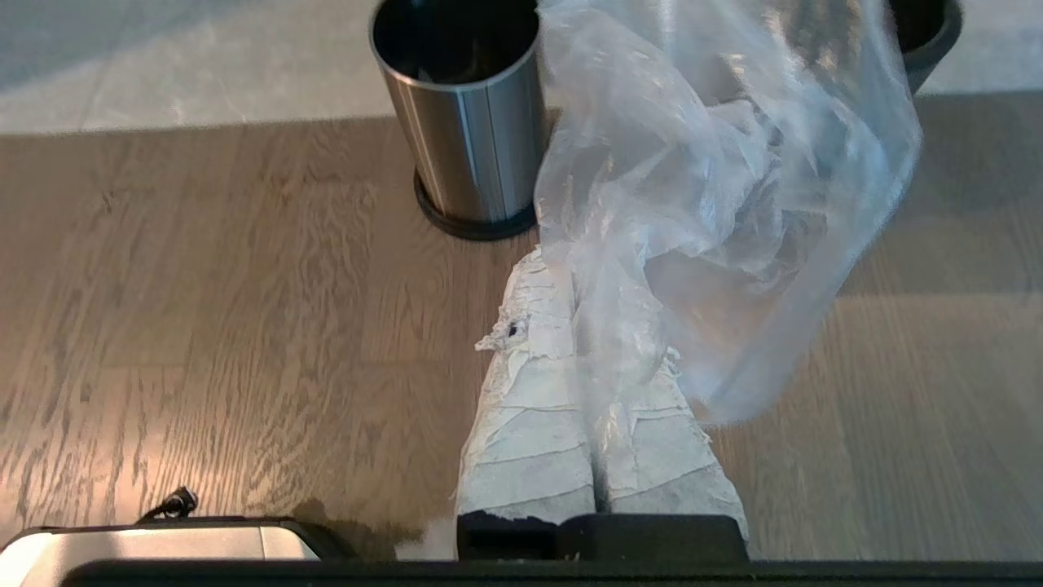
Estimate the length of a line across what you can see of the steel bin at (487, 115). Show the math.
Real size ≈ 17.4 cm
Endpoints: (400, 123), (543, 111)
Apparent size = √((543 − 400)² + (123 − 111)²) = 144 px
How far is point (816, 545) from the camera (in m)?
0.620
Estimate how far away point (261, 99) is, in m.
0.940
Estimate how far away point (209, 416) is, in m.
0.720
